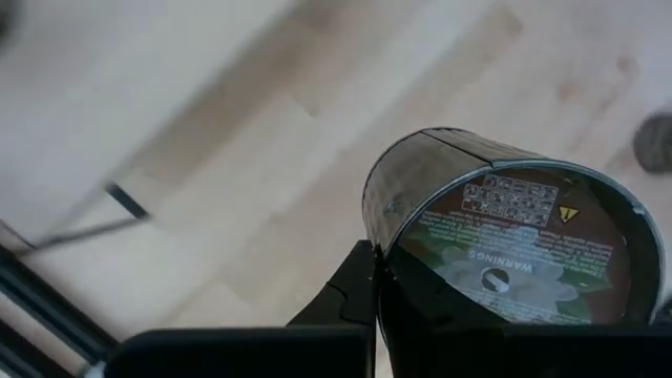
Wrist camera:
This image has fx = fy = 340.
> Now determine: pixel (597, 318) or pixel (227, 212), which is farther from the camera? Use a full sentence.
Ranking pixel (597, 318) and pixel (227, 212) by depth, the farther comes out as pixel (227, 212).
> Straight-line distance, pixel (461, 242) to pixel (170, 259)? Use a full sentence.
The straight-line distance between pixel (461, 242) and pixel (170, 259) is 12.9 inches.
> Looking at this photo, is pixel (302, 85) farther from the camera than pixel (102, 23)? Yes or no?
Yes.
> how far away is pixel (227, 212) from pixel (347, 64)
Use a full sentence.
The segment joining pixel (347, 64) and pixel (227, 212) has a length of 8.0 inches.
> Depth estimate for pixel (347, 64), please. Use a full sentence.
The distance from the camera to pixel (347, 64) comes out to 14.4 inches.
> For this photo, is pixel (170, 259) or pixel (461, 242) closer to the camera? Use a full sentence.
Comparing how far pixel (170, 259) and pixel (461, 242) are from the camera, the nearer is pixel (461, 242).
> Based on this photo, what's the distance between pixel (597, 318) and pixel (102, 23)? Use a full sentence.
A straight line from pixel (597, 318) to pixel (102, 23) would be 10.9 inches long.
